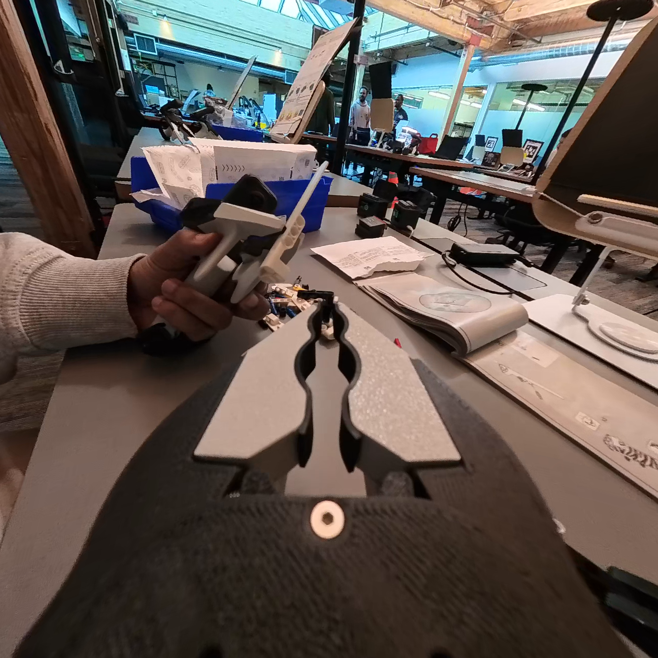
Out of the torn paper seen at (366, 256) and the open booklet seen at (445, 313), which is closer in? The open booklet is closer.
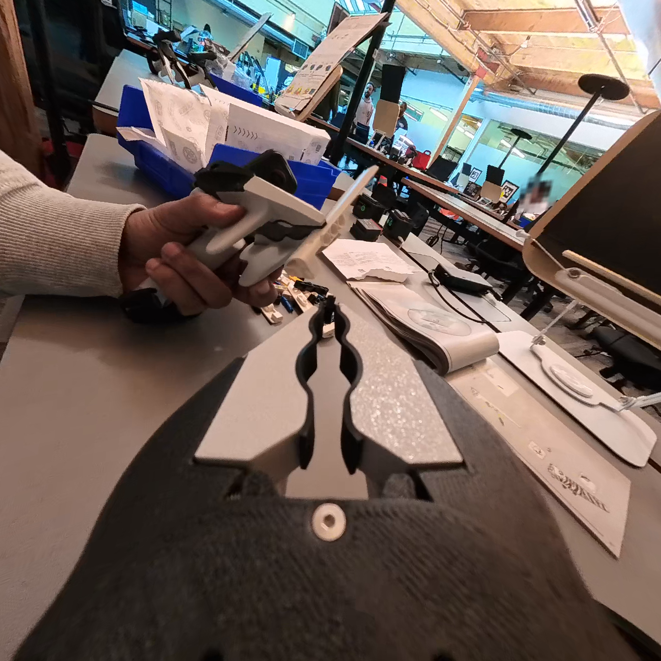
Out of point (129, 436) and point (321, 1), which is closer in? Point (129, 436) is closer.
